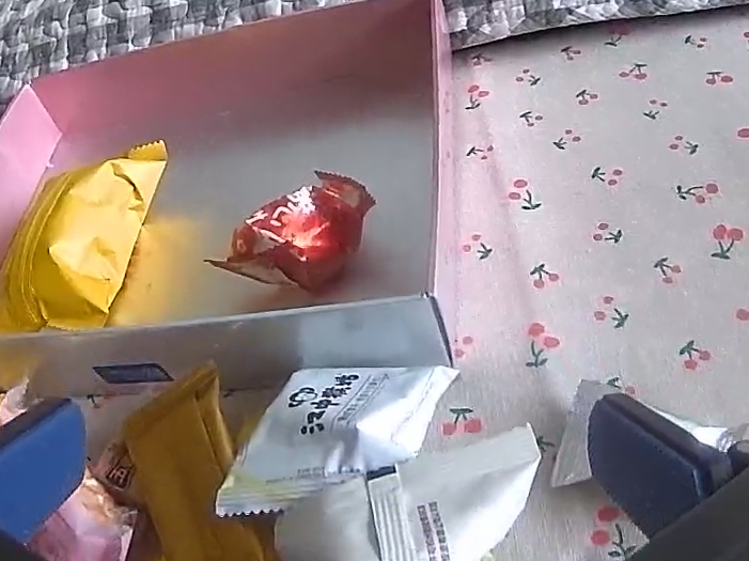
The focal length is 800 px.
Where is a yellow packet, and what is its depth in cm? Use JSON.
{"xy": [66, 261], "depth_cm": 32.5}
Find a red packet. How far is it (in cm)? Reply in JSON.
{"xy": [298, 237], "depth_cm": 30.7}
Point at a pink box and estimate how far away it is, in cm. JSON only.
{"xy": [345, 88], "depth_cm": 41.7}
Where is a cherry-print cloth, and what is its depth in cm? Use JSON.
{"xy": [702, 218], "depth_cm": 29.4}
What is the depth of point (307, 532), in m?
0.201
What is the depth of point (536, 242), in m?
0.314
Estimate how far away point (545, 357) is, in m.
0.274
